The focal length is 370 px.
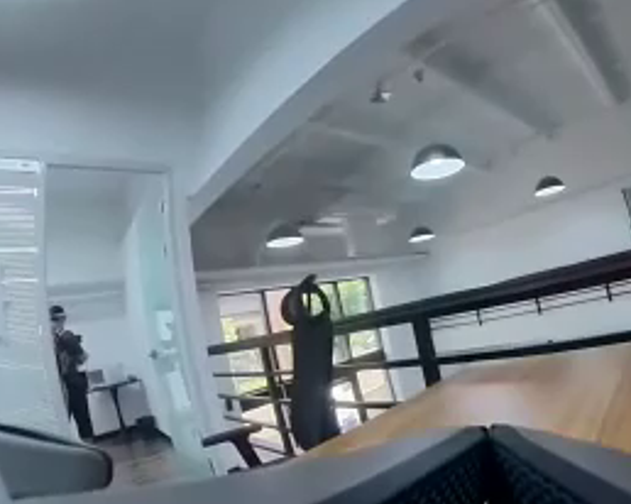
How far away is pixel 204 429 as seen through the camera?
272.9 centimetres

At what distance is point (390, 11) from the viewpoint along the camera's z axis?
1.351 meters

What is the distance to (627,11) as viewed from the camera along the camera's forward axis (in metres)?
2.226

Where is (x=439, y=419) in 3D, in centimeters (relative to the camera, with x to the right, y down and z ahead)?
(21.3, 32.5, 64.7)

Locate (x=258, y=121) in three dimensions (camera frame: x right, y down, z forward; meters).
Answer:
(-0.360, -0.743, 2.221)

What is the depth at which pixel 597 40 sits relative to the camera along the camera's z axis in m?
2.712

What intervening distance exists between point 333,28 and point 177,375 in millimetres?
2648

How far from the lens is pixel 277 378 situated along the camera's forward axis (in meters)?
2.487

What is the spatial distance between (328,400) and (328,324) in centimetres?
24.4

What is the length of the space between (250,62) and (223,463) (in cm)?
273.4

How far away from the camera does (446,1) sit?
4.103ft

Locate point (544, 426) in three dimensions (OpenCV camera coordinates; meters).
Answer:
(0.314, 0.271, 0.441)

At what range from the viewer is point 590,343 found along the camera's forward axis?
79.2cm

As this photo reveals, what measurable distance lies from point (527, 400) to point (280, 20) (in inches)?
92.57

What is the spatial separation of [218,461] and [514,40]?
14.631 ft

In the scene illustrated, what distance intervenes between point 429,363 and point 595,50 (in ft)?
12.828

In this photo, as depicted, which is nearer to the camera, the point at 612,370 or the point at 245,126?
the point at 612,370

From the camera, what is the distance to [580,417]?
42.0cm

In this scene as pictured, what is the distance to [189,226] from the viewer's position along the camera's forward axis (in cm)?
318.1
